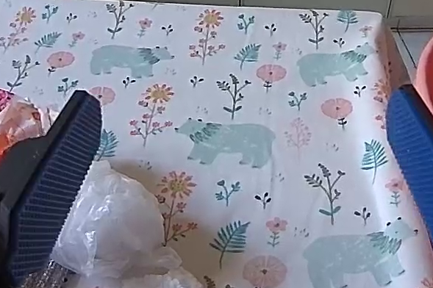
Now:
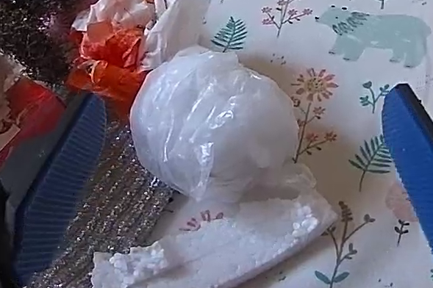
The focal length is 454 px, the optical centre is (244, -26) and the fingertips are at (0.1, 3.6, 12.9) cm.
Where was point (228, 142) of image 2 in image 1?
[107, 231]
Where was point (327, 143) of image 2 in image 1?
[190, 231]
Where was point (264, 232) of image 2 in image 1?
out of view
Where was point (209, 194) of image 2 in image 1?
[96, 271]
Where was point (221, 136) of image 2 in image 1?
[100, 226]
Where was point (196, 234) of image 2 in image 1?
out of view
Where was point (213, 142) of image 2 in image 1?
[95, 231]
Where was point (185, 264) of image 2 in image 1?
out of view
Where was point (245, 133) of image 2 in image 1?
[119, 224]
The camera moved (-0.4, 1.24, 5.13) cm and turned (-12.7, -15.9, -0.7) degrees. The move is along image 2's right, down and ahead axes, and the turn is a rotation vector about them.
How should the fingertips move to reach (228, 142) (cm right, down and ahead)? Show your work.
In image 1: (107, 231)
Lens distortion: too large to triangulate
Depth by eye: about 15.5 cm
Right of the camera: about -0.6 cm
Down from the camera: about 6.0 cm
From the fingertips = (right, down, depth) - fingertips = (-0.6, 6.0, 15.5) - (0.1, 3.6, 12.9) = (-0.7, 2.4, 2.6) cm
Is that point where the fingertips would close? no
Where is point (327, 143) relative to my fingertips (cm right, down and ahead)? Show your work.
In image 1: (190, 231)
Lens distortion: too large to triangulate
Depth by eye: about 20.0 cm
Right of the camera: about 3.9 cm
Down from the camera: about 7.9 cm
From the fingertips = (right, down, depth) - fingertips = (3.9, 7.9, 20.0) - (0.1, 3.6, 12.9) = (3.8, 4.3, 7.1) cm
Is that point where the fingertips would close? no
